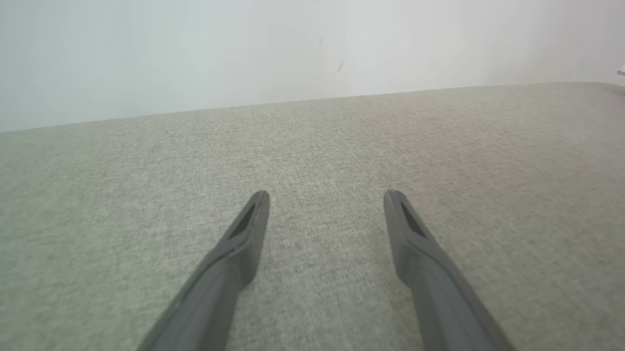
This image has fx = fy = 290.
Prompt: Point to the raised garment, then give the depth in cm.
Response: No raised garment in view.

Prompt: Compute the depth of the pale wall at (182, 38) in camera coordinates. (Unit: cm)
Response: 38.1 cm.

